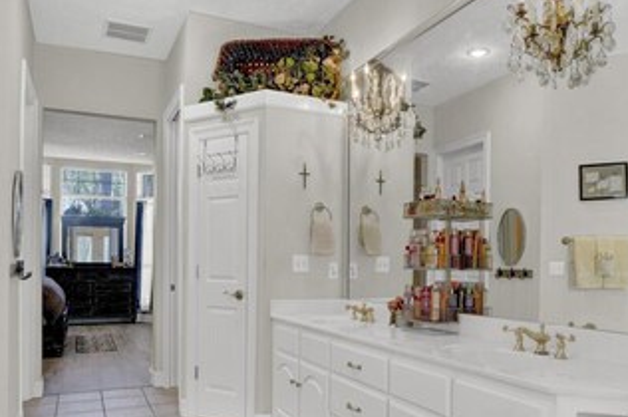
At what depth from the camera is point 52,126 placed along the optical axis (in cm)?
738

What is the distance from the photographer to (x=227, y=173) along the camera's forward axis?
3.85 meters

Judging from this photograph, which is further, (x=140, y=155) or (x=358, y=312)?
(x=140, y=155)

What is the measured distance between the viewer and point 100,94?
504 centimetres

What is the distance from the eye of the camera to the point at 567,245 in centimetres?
207

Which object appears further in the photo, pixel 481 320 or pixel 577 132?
pixel 481 320

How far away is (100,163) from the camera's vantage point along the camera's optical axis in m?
10.1

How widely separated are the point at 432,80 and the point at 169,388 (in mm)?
3455

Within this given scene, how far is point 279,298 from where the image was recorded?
364 centimetres

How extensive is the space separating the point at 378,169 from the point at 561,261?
152 centimetres

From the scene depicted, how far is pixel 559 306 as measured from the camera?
2.09 m

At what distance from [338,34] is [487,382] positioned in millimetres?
3022

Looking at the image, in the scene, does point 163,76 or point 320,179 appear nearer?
point 320,179

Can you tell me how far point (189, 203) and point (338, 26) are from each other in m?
1.68

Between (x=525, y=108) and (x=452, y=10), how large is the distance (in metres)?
0.81

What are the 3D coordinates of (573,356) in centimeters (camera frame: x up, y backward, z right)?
(-55, -198, 97)

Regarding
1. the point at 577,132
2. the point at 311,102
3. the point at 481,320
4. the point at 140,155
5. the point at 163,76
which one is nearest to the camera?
the point at 577,132

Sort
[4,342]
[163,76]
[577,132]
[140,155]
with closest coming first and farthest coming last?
1. [577,132]
2. [4,342]
3. [163,76]
4. [140,155]

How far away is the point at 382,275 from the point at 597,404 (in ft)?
6.45

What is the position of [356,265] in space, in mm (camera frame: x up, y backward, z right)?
(-391, -3692, 293)

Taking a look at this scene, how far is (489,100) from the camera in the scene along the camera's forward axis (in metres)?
2.49

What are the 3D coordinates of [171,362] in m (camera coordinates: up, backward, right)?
(-1.37, -4.82, -1.25)

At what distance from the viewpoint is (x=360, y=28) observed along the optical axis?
3808 mm
